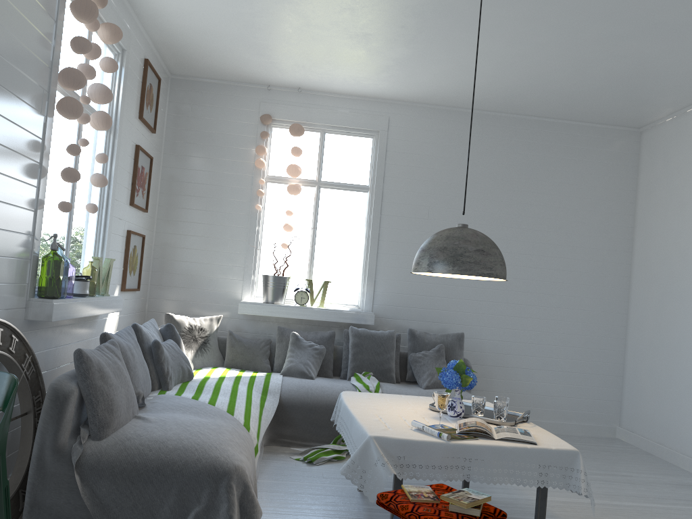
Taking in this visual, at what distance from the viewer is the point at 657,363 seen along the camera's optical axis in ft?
21.2

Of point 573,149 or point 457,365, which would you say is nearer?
point 457,365

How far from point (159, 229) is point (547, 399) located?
16.0ft

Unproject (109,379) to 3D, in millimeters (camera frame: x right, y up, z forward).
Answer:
(-1340, -619, 3398)

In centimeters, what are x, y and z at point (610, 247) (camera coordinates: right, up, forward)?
(315, 27, 712)

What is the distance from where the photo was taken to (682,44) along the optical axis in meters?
4.87

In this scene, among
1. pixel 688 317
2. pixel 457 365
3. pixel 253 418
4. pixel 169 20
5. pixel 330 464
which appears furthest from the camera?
pixel 688 317

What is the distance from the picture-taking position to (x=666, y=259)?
21.2ft

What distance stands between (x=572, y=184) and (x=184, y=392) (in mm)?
5031

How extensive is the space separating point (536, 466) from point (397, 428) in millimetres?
746

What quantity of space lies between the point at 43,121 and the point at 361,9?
2.55m

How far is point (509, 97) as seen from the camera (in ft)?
21.3

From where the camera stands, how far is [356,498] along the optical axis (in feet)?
13.7

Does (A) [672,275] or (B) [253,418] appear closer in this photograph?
(B) [253,418]

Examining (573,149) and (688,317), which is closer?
(688,317)

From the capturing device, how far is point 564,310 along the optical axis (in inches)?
278

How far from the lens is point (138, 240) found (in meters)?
5.98

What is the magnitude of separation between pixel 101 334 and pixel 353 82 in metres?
3.88

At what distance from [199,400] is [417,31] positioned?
348cm

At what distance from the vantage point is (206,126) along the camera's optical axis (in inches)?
266

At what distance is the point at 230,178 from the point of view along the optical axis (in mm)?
6770

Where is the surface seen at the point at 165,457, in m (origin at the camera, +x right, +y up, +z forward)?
(-0.97, -1.00, 3.21)

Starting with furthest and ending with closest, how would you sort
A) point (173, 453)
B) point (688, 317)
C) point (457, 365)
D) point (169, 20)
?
point (688, 317) → point (169, 20) → point (457, 365) → point (173, 453)
